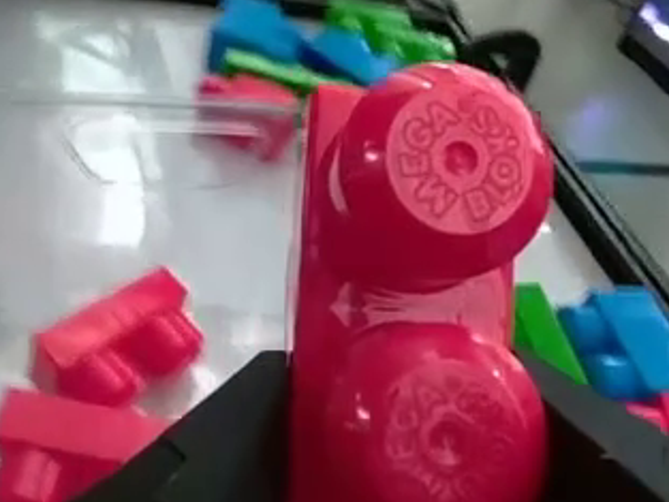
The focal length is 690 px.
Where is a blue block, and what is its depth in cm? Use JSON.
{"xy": [255, 28], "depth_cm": 48.0}
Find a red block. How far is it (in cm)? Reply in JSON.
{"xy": [131, 338], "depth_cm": 27.4}
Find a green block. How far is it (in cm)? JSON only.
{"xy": [535, 330], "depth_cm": 33.9}
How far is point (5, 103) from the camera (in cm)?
41.2
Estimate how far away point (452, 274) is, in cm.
8.3
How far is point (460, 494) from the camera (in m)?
0.075
